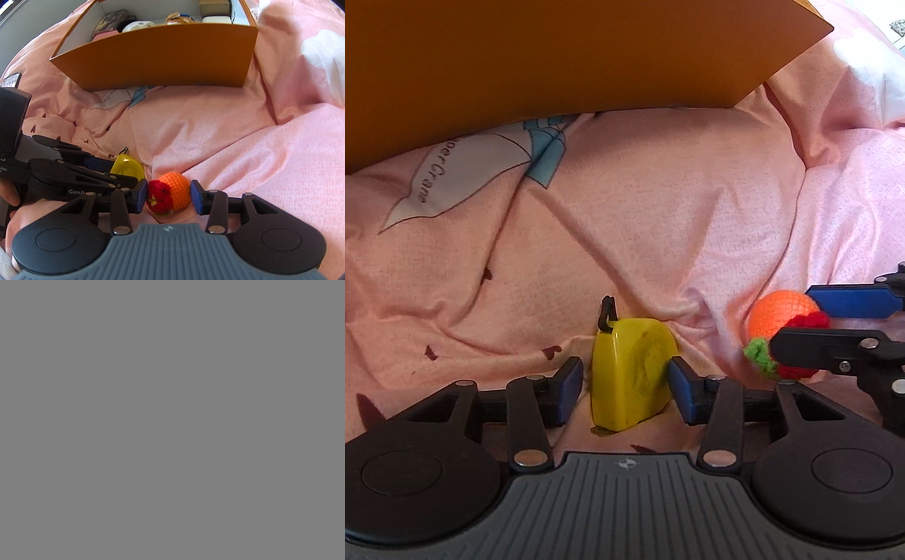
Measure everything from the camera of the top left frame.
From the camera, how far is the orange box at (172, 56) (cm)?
17.8 cm

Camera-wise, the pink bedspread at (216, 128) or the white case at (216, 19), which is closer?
The pink bedspread

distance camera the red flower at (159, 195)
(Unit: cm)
12.7 cm

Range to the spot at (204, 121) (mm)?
193 mm

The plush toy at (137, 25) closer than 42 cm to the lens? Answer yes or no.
Yes

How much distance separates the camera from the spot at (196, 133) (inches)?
7.5 in

